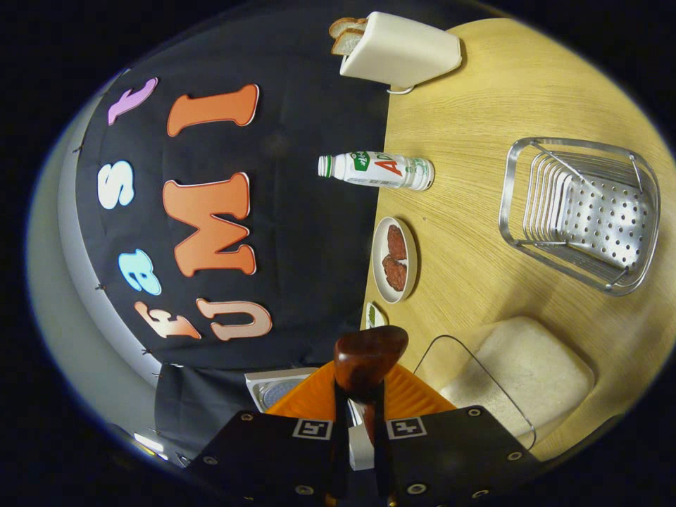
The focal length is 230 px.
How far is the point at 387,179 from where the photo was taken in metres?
0.327

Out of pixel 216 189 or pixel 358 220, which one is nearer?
pixel 216 189

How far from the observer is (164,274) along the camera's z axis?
666 millimetres

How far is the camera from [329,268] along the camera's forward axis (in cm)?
78.8

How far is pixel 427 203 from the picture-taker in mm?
374

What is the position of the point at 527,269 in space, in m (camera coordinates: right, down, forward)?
(0.196, 0.018, 0.173)

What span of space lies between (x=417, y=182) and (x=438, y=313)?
0.838 ft

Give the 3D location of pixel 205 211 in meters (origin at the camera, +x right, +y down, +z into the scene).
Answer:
(-0.403, -0.144, 0.592)

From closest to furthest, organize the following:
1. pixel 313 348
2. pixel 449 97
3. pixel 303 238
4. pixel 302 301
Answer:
pixel 449 97 < pixel 303 238 < pixel 302 301 < pixel 313 348

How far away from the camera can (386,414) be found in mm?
69

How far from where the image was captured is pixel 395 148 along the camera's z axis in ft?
1.549

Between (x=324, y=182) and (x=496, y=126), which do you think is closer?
(x=496, y=126)

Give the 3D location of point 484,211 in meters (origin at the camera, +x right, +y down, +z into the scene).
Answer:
(0.182, -0.061, 0.235)

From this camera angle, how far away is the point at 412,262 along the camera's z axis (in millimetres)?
405

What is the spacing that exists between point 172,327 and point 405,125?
1252mm

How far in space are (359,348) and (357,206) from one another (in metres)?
0.638

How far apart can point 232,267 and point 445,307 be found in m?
0.660

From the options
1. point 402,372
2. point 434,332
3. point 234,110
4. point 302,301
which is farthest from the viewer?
point 302,301

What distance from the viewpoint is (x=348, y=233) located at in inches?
28.65

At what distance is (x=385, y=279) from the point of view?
0.537 meters

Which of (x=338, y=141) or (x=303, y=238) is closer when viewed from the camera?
(x=338, y=141)

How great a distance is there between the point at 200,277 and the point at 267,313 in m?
0.313

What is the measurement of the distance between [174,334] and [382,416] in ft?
3.924
